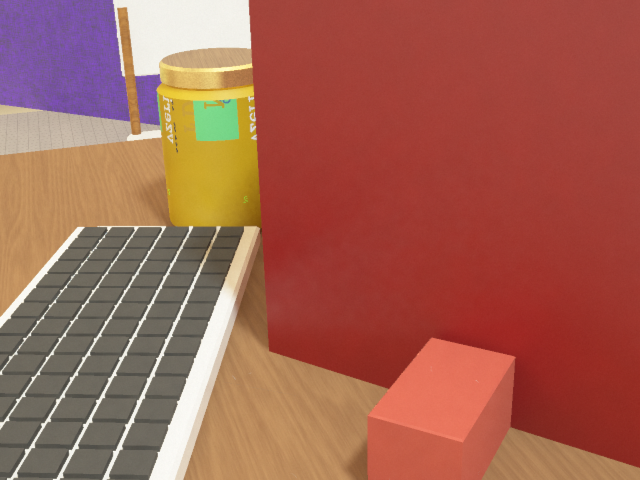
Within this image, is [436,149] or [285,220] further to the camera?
[285,220]

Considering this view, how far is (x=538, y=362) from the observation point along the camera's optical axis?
0.374m

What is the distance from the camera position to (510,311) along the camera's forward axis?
1.224 feet

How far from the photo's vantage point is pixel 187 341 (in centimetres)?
44.2

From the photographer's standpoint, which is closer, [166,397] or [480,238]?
[480,238]

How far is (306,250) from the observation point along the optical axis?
0.424 metres

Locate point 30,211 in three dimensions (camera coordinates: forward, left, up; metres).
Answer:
(0.671, 0.227, 0.022)

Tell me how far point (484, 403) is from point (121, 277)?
0.837ft

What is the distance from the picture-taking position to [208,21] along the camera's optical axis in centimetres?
244.3

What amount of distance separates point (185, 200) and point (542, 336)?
1.005 ft

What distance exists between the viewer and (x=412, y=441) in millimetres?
335

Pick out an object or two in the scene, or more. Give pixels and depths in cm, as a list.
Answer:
- box (442, 415): 33.8 cm
- keyboard (119, 351): 43.4 cm

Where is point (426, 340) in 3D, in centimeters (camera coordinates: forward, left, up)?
(40.3, -5.0, -4.7)

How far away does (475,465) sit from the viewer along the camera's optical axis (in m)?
0.347

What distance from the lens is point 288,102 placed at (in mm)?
399

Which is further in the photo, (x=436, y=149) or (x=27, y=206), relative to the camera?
(x=27, y=206)

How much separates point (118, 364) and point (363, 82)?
7.30 inches

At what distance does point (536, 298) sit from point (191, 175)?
29.6cm
